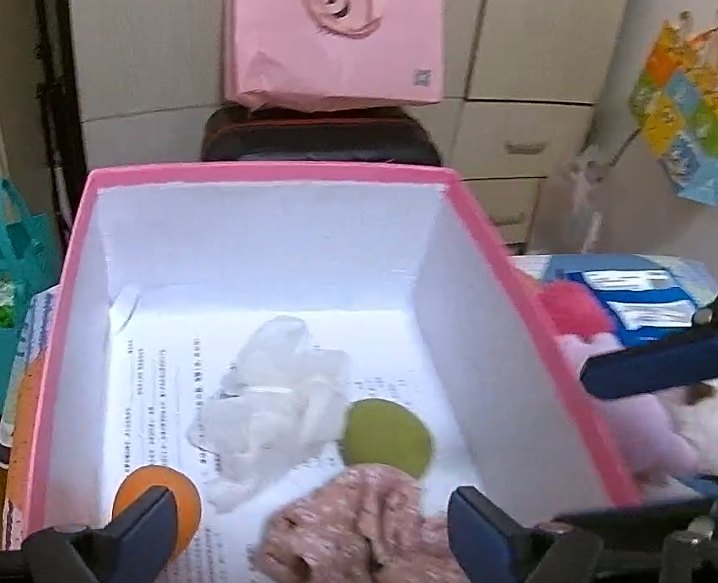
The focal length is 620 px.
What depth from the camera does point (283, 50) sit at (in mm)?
834

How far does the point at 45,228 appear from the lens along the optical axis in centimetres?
93.8

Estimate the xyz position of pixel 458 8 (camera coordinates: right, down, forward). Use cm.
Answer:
(18.5, -50.9, 101.6)

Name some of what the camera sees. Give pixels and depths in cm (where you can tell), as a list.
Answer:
- floral scrunchie [366, 553]: 24.1 cm
- pink bag [332, 26]: 84.5 cm
- pink box [531, 332]: 27.3 cm
- white mesh puff [274, 397]
- orange sponge [143, 486]
- purple plush [647, 430]: 31.9 cm

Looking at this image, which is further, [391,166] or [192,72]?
[192,72]

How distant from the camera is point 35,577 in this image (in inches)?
3.08

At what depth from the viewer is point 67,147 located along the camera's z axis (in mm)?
976

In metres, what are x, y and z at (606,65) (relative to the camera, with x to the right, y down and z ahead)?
(0.538, -0.496, 1.197)

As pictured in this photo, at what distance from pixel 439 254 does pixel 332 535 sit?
0.18m

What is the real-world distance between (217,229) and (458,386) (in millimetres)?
164

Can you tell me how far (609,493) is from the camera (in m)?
0.21

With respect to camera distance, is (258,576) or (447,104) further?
(447,104)

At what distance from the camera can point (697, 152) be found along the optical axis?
0.87m

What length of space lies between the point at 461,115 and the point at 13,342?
898mm

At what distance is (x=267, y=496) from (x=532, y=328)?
0.500 feet

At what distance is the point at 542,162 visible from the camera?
1.33 meters

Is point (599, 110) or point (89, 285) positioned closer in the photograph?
point (89, 285)

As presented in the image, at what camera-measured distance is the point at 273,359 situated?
0.30 m
